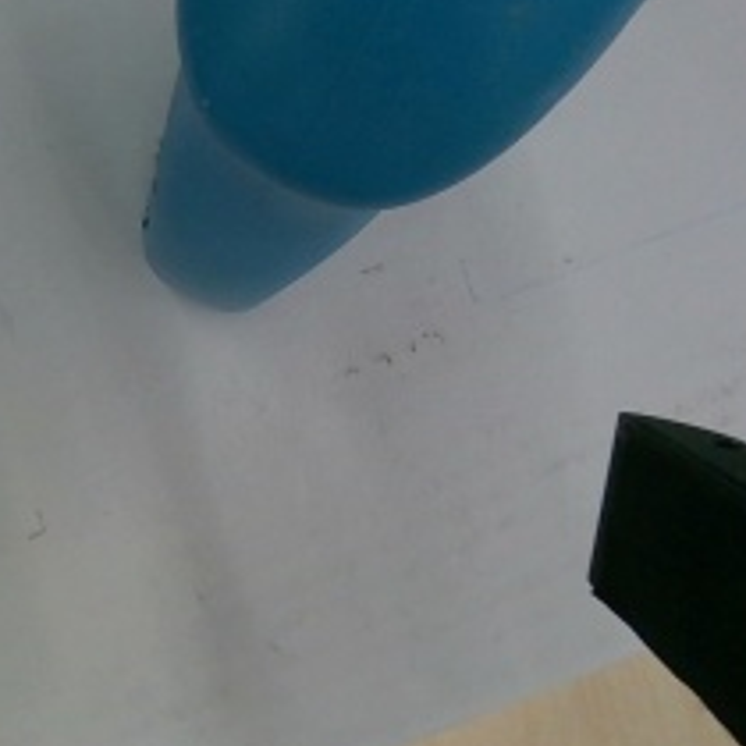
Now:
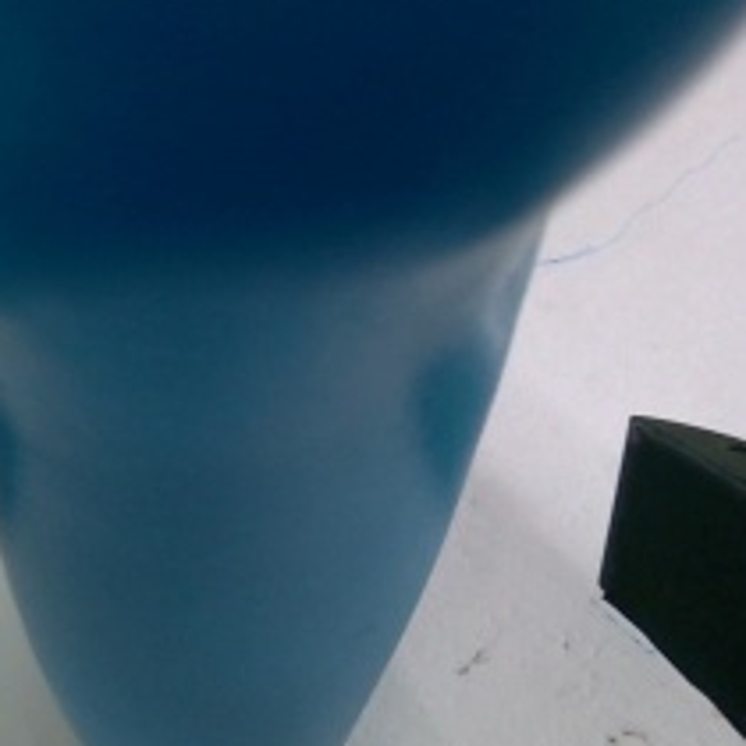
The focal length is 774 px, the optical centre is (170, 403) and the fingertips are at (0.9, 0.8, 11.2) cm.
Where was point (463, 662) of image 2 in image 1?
[367, 267]
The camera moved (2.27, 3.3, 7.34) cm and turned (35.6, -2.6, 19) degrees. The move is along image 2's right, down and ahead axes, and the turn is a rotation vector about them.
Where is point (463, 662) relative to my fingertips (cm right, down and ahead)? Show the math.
Same point in image 1: (367, 267)
Lens distortion: small, but the parallax is too slight for a reliable depth
Estimated depth ≈ 14.7 cm
Right of the camera = (x - centre x) * depth / focal length = (463 - 170) * 14.7 / 774 = 5.6 cm
Down from the camera = (y - centre y) * depth / focal length = (662 - 403) * 14.7 / 774 = 4.9 cm
Offset = (right, down, depth) - fingertips = (5.6, 4.9, 14.7) - (0.9, 0.8, 11.2) = (4.7, 4.1, 3.5) cm
Would the fingertips close on that exact spot? no
